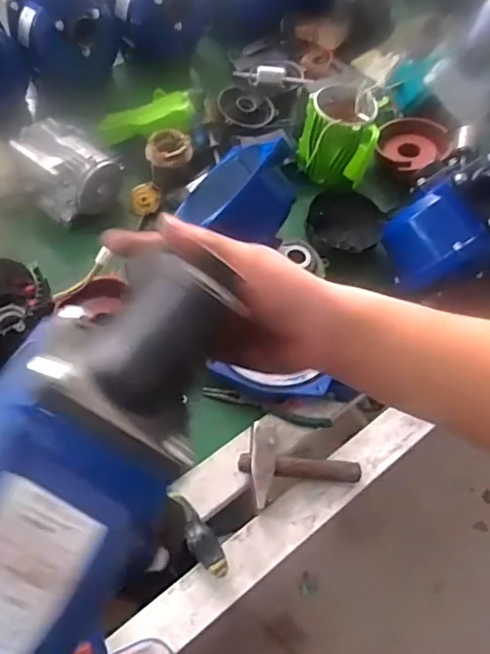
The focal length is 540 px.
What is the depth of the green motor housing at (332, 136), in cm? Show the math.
Edges: (337, 83), (337, 187)
Actual size: about 20.6 cm
Apparent size = 187 - 83 = 104 px
Depth = focal length * actual size / apparent size = 540 * 20.6 / 104 = 107.0 cm
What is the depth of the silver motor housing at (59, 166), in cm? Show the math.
Edges: (18, 133), (112, 212)
Actual size: about 22.7 cm
Apparent size = sqrt((112 - 18)^2 + (212 - 133)^2) = 123 px
Depth = focal length * actual size / apparent size = 540 * 22.7 / 123 = 99.7 cm
